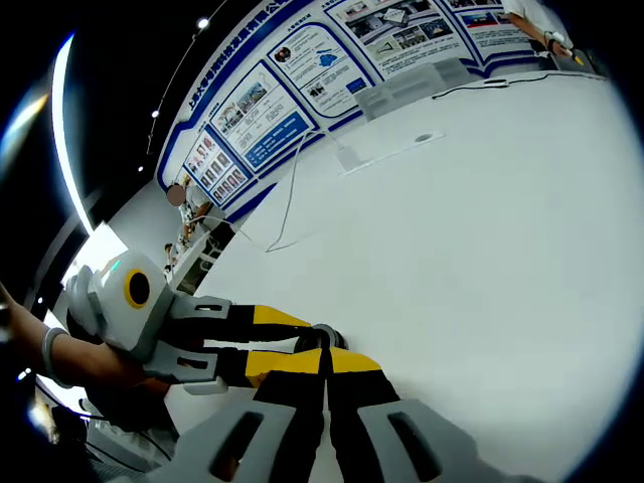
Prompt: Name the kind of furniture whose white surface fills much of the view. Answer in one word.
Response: Table

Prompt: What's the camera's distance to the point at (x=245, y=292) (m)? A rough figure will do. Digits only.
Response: 0.3

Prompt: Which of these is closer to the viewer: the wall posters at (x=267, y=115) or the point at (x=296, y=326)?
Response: point at (x=296, y=326)

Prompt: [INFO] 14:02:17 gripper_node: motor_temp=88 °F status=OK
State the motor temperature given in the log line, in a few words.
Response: 88 °F

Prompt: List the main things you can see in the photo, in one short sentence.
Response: There are grippers with yellow-tipped fingers, a white table with a cable on it, blue-and-white wall panels, and a few people partly in view.

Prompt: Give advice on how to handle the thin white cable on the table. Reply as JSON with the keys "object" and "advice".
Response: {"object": "thin white cable", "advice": "Lift it gently without pulling or kinking it, and keep it clear of moving gripper fingers."}

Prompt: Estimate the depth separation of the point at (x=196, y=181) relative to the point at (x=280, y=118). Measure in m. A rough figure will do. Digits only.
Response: 1.1

